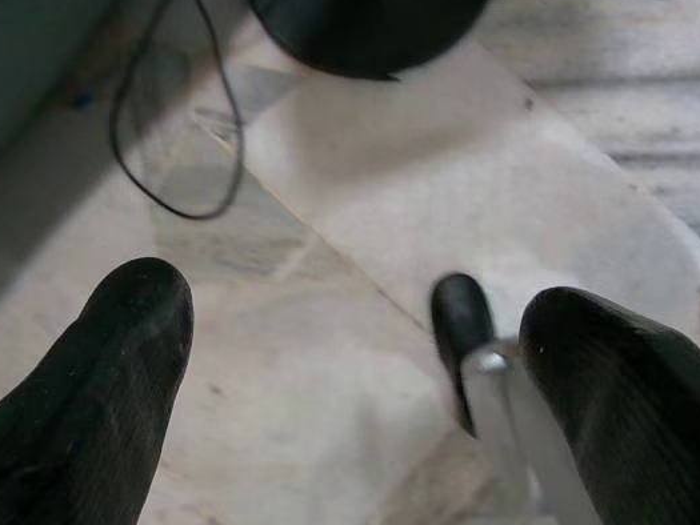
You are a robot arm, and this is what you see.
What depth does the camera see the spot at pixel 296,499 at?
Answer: 65.5 cm, roughly.
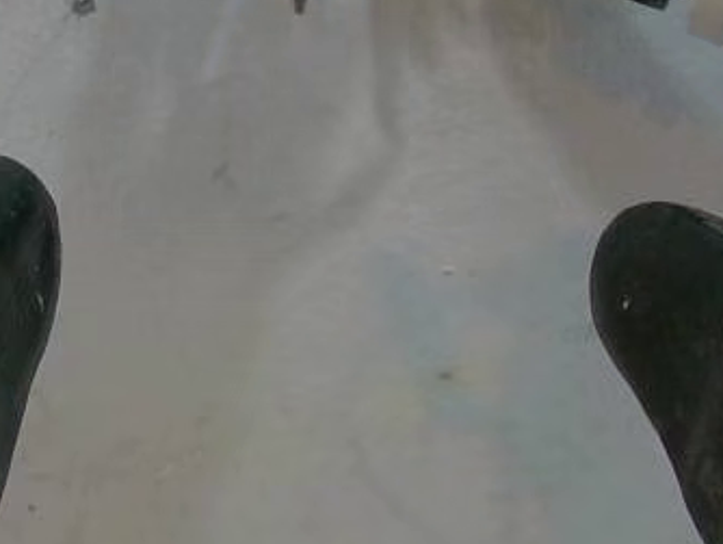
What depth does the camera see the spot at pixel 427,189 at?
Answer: 36.8 cm, roughly.
